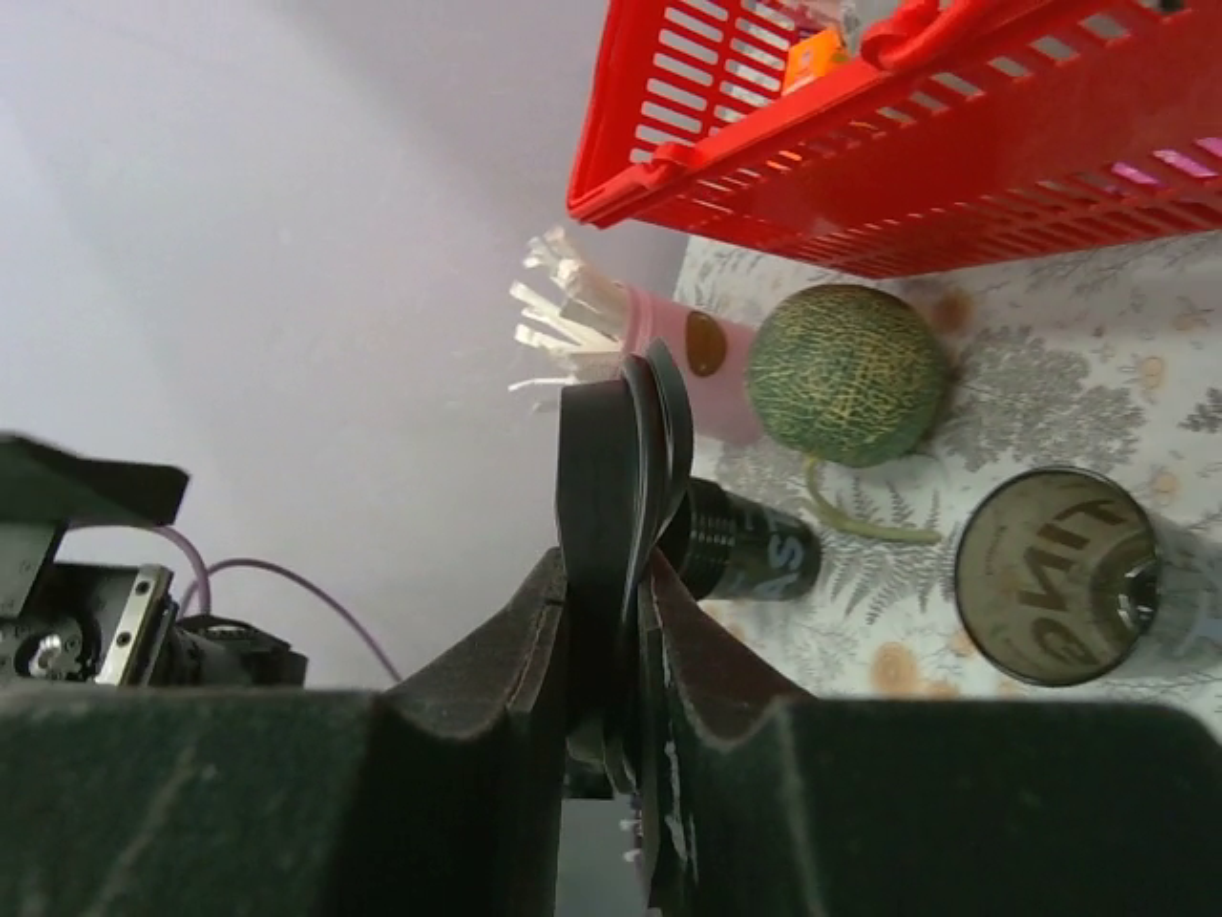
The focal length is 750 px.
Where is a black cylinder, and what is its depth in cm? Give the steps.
Location: (732, 549)
Edge pixels: (722, 597), (761, 506)
Span in the image = sqrt((761 - 722)**2 + (597 - 506)**2) = 99 px
Physical span ~ 7.0 cm
Depth = focal length * physical span / span in the image = 750 * 7.0 / 99 = 53.0 cm
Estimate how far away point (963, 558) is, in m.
0.339
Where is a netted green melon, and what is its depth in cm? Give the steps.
Location: (846, 367)
Edge pixels: (756, 334), (936, 413)
Span in the image = sqrt((936 - 756)**2 + (413 - 334)**2) = 197 px
Physical span ~ 11.8 cm
Depth = focal length * physical span / span in the image = 750 * 11.8 / 197 = 44.9 cm
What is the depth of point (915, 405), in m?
0.436
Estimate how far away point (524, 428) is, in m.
0.891
